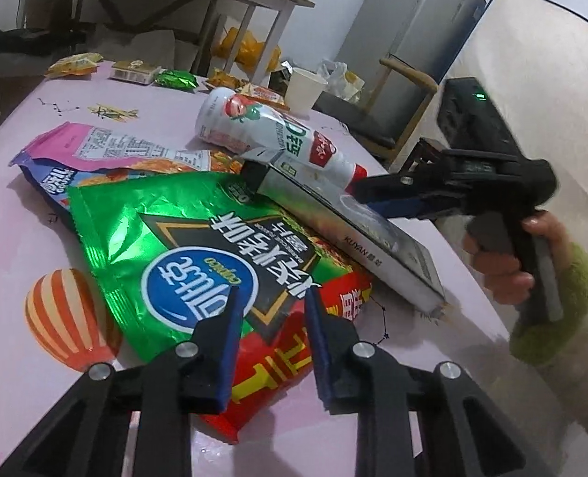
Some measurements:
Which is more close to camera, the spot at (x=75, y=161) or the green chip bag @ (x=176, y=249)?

The green chip bag @ (x=176, y=249) sits closer.

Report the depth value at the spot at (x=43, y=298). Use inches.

It's about 4.4 in away.

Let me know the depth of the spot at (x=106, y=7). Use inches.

Somewhere near 36.8 in.

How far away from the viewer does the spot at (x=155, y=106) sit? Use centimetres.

32.7 cm or so.

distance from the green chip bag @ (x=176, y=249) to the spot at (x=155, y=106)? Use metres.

That's roughly 0.287 m.

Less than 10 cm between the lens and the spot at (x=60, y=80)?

Nope

